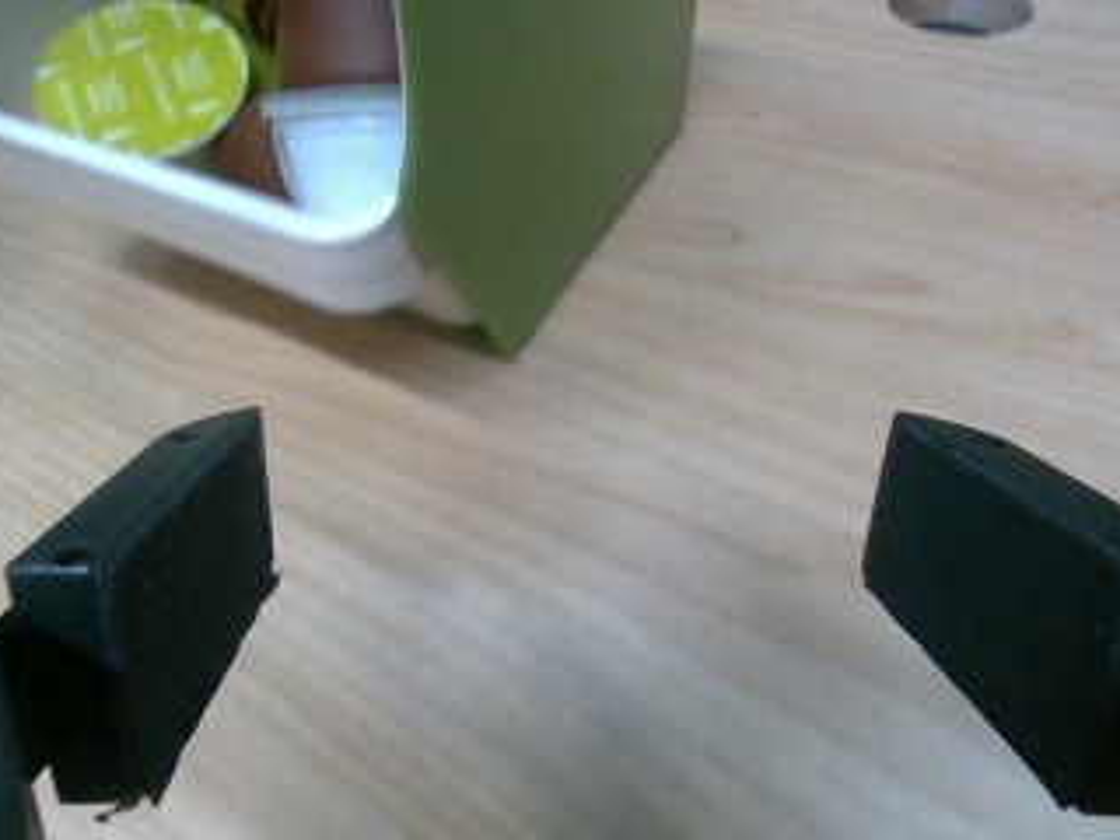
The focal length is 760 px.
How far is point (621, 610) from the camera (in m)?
0.15
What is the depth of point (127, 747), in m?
0.06
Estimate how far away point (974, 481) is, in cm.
7.6
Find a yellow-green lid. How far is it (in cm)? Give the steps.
Position in the image: (141, 75)
Edge pixels: (36, 80), (246, 80)
Apparent span = 246 - 36 = 210 px
Real span: about 5.3 cm
Depth = focal length * real span / apparent span = 760 * 5.3 / 210 = 19.2 cm
